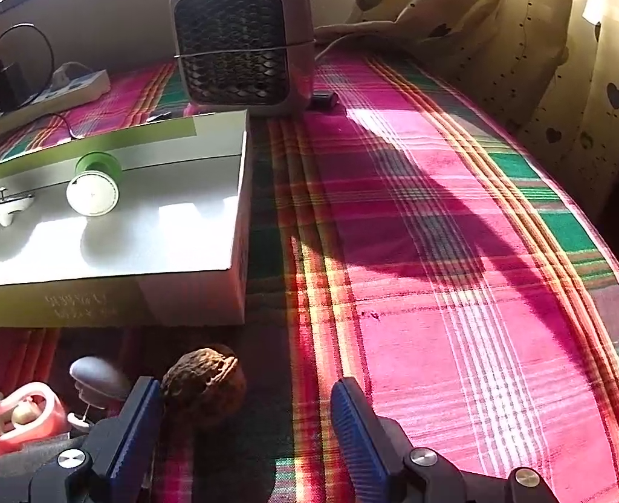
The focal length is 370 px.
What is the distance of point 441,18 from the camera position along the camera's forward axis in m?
0.42

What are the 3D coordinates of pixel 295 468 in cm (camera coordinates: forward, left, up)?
(11.2, 0.2, -7.4)

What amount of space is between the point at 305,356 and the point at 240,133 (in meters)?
0.16

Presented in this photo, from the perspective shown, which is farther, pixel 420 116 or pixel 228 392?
pixel 420 116

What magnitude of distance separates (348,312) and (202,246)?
0.272 feet

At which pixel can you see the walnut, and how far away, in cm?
[205,383], 11.1 cm

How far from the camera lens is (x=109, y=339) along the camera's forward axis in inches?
5.88

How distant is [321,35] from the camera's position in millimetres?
471

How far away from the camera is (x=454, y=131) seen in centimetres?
29.4

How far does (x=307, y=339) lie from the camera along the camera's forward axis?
15.1cm

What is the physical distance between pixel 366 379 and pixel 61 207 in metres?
0.23

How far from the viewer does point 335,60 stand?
1.492 ft

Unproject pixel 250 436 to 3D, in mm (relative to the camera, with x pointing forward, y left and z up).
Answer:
(121, 20, -66)

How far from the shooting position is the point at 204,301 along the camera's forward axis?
13.9cm

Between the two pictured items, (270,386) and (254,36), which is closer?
(270,386)

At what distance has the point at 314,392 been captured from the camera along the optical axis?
0.439ft

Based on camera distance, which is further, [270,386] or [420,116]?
[420,116]

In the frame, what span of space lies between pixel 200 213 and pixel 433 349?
0.474ft
